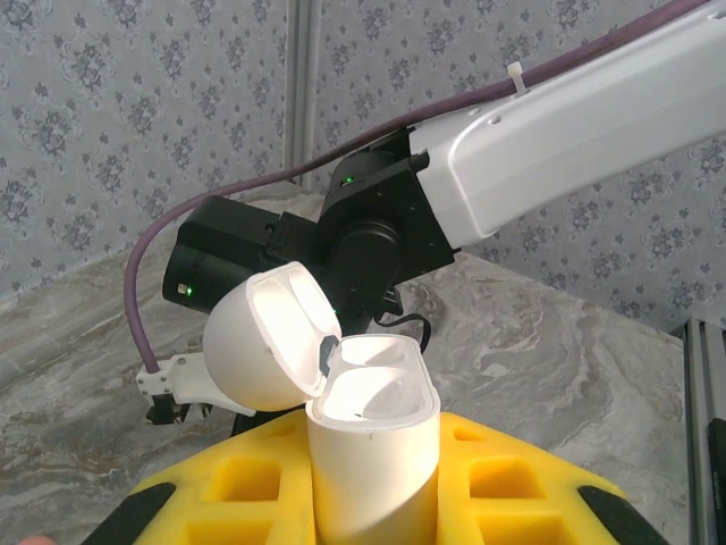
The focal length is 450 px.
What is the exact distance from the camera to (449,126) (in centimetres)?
21.0

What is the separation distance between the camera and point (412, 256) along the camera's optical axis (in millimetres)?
230

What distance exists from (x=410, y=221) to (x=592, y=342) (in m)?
0.472

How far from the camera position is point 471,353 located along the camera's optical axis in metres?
0.531

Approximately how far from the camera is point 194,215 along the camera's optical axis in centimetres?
23.5

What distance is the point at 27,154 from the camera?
48.6 centimetres

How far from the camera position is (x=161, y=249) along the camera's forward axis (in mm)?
622

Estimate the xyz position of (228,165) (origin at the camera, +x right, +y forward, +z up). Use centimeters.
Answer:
(-22.5, 75.5, 18.3)

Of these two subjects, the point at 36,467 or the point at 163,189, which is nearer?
the point at 36,467

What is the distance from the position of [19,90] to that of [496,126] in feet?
1.646

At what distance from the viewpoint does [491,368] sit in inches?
20.31

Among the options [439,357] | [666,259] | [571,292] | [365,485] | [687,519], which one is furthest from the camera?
[571,292]

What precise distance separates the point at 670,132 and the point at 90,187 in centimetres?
60.6

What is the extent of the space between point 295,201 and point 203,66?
0.852ft

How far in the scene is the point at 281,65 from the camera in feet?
2.536

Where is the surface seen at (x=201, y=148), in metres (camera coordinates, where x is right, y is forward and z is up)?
(-0.249, 0.692, 0.194)

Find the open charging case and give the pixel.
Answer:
(369,409)
